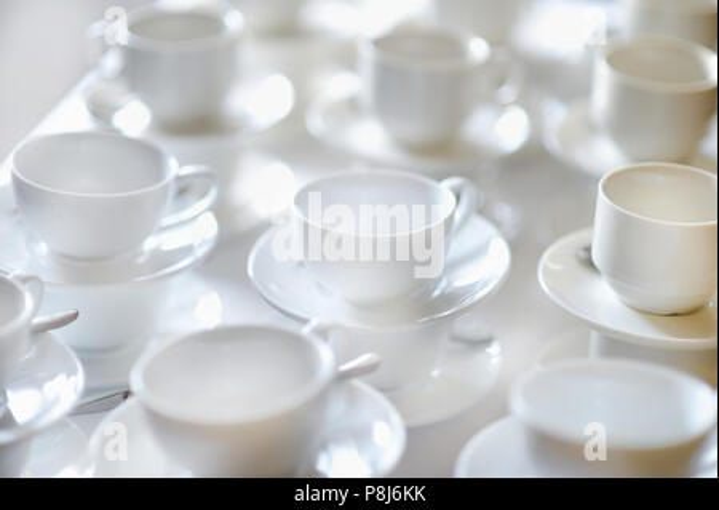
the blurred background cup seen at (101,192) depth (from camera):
992 mm
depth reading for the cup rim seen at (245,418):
743 mm
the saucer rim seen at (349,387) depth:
815 mm
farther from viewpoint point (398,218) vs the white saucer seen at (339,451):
point (398,218)
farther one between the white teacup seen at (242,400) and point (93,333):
point (93,333)
